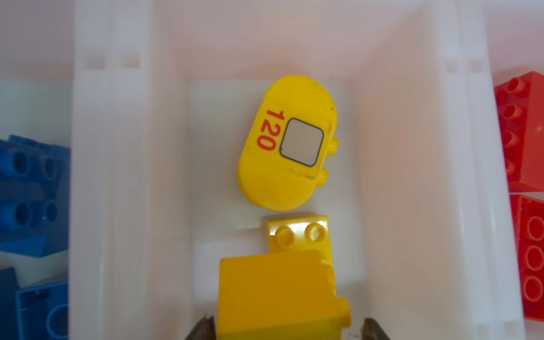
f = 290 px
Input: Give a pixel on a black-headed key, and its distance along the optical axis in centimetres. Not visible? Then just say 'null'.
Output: null
Input: Does point (206, 126) appear deeper in the image than point (416, 5)? Reply YES or NO.
Output: YES
Input: Where in the image do you see a small yellow brick, and how far from the camera (in centimetres)? Not visible? Then just say 'null'.
Output: (299, 235), 14.8 centimetres
Input: Give me the difference in range between point (203, 199) and point (469, 135), the first being farther. (Unit: centimetres)
Output: 6.0 centimetres
